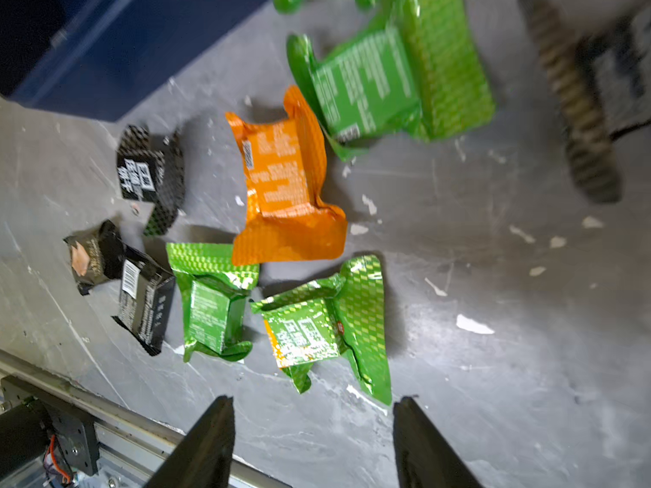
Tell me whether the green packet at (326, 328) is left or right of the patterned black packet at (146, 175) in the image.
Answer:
right
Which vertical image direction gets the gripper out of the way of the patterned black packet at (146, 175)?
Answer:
down
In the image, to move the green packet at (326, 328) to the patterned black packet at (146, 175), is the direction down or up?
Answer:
up
